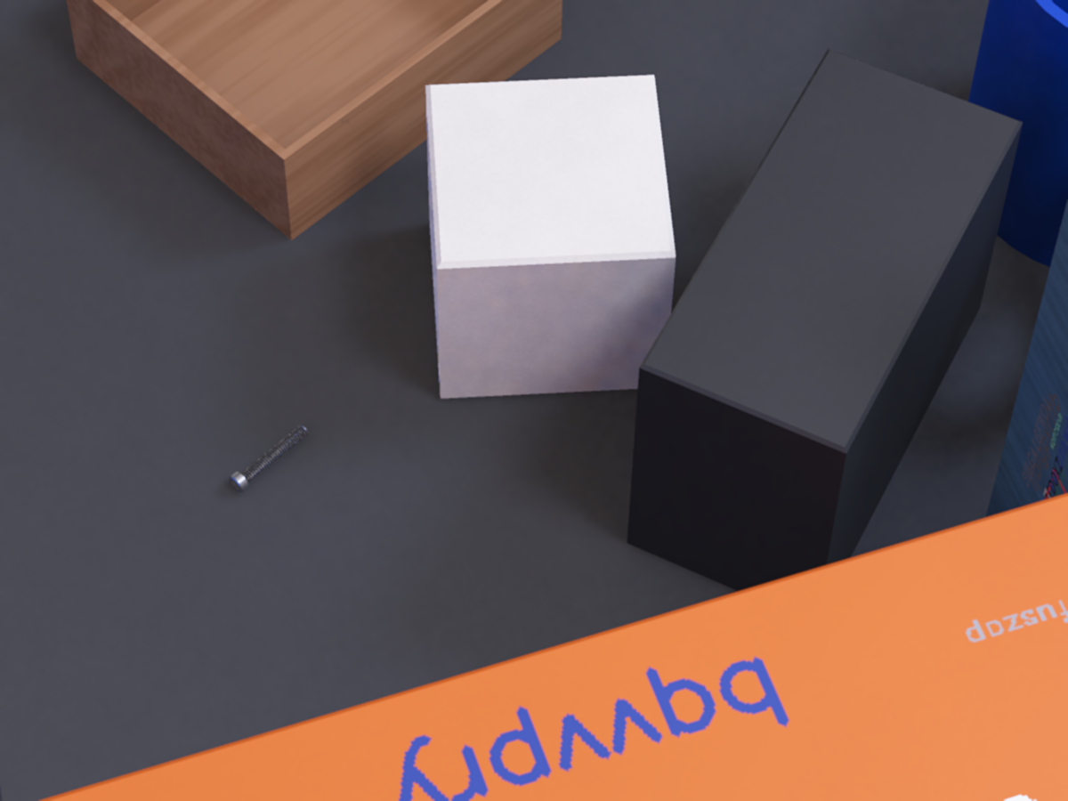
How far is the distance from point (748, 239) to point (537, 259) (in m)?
0.050

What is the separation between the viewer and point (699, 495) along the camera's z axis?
25.34 inches

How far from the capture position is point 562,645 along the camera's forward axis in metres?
0.322

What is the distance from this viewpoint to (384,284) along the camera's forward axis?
716 mm

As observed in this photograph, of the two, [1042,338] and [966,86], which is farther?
[966,86]

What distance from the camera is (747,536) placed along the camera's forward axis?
0.647 metres

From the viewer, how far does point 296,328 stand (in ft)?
2.323

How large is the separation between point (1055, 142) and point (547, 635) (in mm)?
165

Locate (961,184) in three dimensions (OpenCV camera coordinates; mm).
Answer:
(93, -47, 644)

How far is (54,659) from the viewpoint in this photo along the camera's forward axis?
2.154 ft

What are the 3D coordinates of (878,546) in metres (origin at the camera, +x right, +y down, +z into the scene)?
(0.079, 0.033, 0.675)

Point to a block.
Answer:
[547, 233]

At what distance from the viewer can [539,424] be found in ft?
2.275

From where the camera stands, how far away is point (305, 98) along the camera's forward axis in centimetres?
74.5

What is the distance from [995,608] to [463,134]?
0.365m

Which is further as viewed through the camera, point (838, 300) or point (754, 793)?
point (838, 300)

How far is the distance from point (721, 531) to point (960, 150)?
9.9 centimetres
